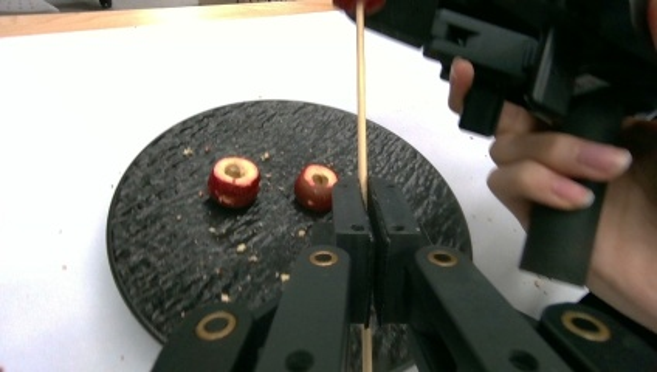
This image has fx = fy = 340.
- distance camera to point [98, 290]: 16.5 centimetres
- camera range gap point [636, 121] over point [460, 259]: 7.7 centimetres
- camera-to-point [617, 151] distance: 12.5 centimetres
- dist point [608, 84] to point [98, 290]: 24.6 centimetres
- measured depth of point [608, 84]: 13.4 centimetres
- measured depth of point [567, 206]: 13.0 centimetres
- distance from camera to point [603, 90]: 13.8 centimetres
